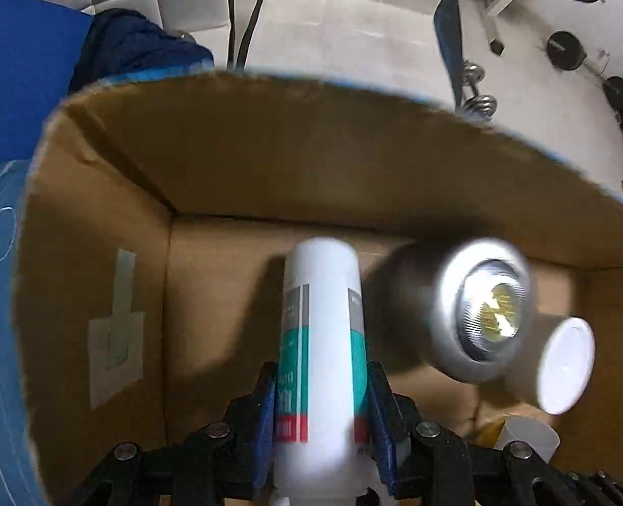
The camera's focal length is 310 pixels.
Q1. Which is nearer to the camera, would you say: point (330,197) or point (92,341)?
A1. Point (92,341)

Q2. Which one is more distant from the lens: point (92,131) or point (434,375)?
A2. Point (434,375)

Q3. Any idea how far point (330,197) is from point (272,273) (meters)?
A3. About 0.052 m

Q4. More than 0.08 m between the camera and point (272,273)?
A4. Yes

